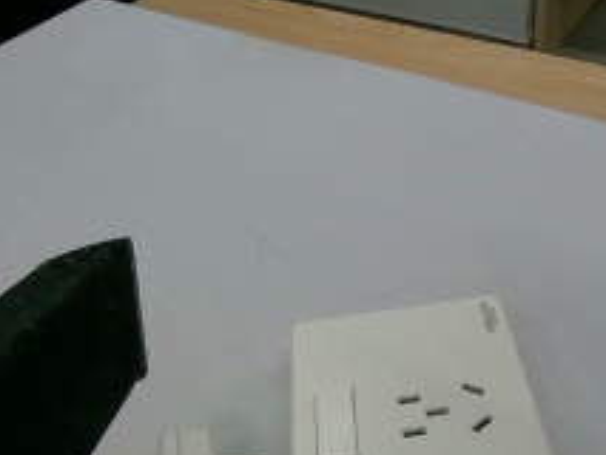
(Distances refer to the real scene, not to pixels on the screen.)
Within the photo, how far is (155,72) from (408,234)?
0.269 m

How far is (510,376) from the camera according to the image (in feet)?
0.704

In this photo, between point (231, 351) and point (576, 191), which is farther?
point (576, 191)

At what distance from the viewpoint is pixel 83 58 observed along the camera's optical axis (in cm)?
52.4

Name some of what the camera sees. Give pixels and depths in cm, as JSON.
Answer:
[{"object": "strip", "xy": [436, 447], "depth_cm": 20.2}]

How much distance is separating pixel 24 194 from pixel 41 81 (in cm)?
15.1

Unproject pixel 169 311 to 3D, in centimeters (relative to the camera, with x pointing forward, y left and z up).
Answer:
(30.1, 6.2, -3.9)

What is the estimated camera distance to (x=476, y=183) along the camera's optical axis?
0.329m

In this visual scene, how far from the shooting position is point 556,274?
274 mm

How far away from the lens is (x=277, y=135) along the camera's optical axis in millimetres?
394

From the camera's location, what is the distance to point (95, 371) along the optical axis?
85mm

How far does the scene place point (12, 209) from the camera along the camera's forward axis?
1.262 feet

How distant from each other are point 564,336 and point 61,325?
0.224 meters

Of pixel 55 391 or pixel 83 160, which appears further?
pixel 83 160

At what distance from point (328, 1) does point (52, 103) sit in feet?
4.328

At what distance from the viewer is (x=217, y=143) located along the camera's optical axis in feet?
1.306

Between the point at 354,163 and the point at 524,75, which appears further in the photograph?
the point at 524,75

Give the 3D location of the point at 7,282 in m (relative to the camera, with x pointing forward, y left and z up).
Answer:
(0.336, 0.151, -0.028)
